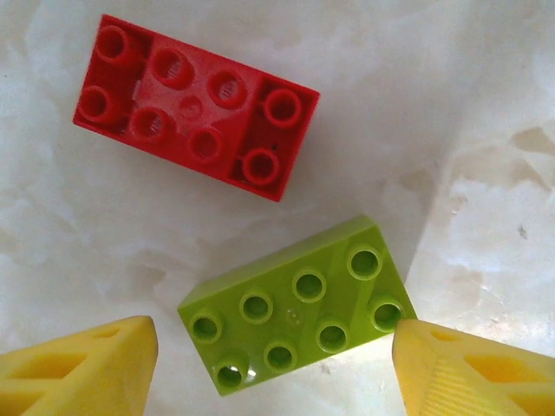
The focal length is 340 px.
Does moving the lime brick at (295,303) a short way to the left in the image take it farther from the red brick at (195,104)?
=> no
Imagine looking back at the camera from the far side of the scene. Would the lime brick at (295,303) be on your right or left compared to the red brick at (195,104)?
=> left
